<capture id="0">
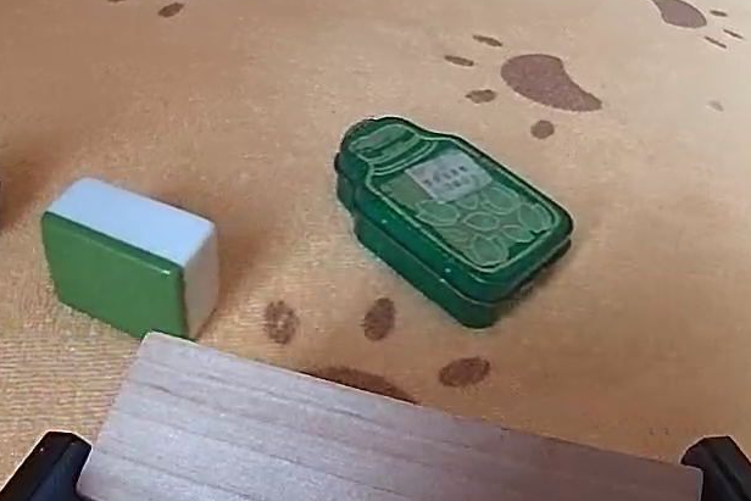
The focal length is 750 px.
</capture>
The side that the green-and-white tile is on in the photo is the left.
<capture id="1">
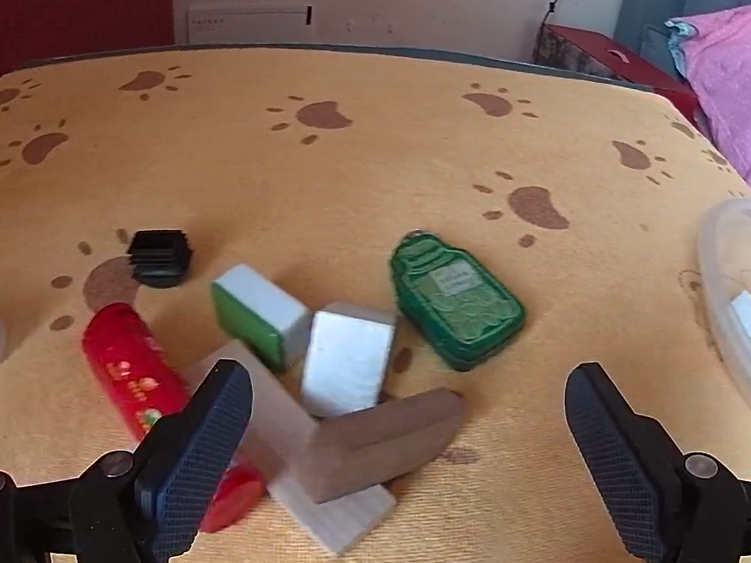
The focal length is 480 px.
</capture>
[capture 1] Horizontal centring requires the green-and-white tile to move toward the right.
